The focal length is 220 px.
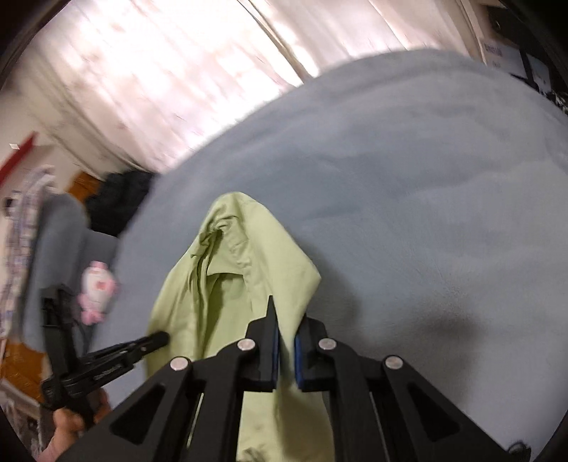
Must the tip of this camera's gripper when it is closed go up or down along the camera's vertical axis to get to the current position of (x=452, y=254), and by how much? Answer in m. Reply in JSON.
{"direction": "up", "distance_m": 0.027}

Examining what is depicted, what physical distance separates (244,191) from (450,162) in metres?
0.34

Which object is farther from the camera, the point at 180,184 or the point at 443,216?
the point at 180,184

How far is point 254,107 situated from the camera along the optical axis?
0.83 meters

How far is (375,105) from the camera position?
0.34 m

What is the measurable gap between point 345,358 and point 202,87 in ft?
3.62

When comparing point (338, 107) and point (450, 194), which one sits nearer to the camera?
point (450, 194)

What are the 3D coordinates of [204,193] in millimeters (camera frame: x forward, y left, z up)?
(506, 201, 124)

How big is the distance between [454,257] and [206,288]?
24.4cm

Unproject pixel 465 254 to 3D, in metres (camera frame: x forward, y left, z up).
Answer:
(0.145, -0.162, -0.009)

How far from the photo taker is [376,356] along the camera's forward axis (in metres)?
0.15

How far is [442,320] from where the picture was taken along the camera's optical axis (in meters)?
0.13

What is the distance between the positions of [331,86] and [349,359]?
0.69 meters

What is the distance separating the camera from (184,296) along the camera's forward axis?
0.21 meters

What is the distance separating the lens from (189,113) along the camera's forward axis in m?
0.85

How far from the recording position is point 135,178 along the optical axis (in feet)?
3.20

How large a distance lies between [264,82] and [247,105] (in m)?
0.14

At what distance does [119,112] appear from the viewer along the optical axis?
74.1 cm

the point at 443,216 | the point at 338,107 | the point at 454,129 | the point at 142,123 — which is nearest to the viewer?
the point at 443,216

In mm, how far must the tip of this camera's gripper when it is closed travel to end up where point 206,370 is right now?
73

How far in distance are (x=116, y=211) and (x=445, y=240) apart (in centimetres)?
127.4

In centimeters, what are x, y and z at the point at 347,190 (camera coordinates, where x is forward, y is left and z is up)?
(26.2, -7.9, 6.8)

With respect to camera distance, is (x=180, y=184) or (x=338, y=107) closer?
(x=338, y=107)

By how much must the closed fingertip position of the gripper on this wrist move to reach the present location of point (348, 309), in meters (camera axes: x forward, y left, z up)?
(0.053, -0.056, -0.022)

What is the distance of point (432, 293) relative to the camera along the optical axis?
0.488 ft

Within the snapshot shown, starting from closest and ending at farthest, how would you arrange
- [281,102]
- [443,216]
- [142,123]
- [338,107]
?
1. [443,216]
2. [338,107]
3. [281,102]
4. [142,123]

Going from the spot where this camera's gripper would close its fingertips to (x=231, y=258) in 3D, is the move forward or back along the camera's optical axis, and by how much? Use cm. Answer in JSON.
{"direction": "forward", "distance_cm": 7.9}
